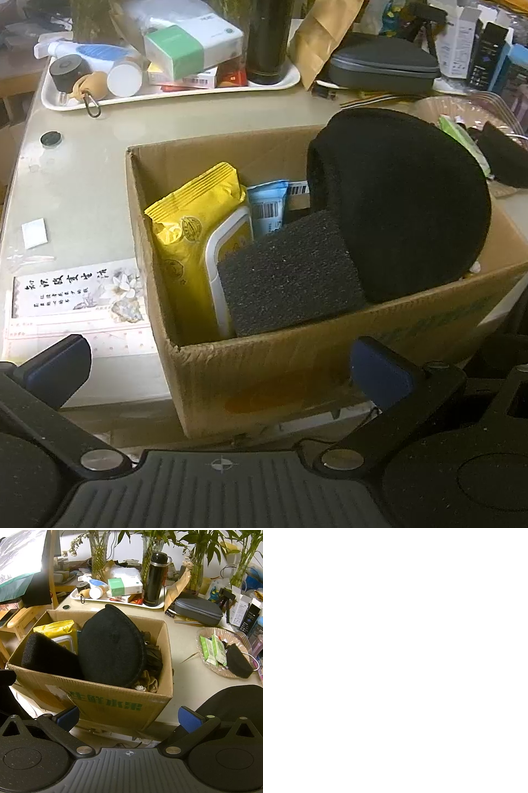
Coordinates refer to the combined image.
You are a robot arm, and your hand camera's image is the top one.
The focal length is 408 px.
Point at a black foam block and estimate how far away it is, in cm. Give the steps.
Position in the image: (290, 275)
Opposite edges: (274, 231), (301, 325)
Apparent size = √((301 - 274)² + (325 - 231)²) = 98 px
Real size ≈ 4.4 cm
Depth = focal length × real size / apparent size = 408 × 4.4 / 98 = 18.3 cm
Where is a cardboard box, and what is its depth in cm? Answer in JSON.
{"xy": [334, 352], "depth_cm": 21.8}
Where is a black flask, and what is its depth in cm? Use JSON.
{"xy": [271, 18], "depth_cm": 55.6}
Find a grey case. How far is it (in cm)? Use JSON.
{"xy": [383, 65], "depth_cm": 58.2}
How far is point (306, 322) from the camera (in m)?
0.184
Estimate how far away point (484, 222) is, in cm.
22.7
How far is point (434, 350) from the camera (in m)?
0.299
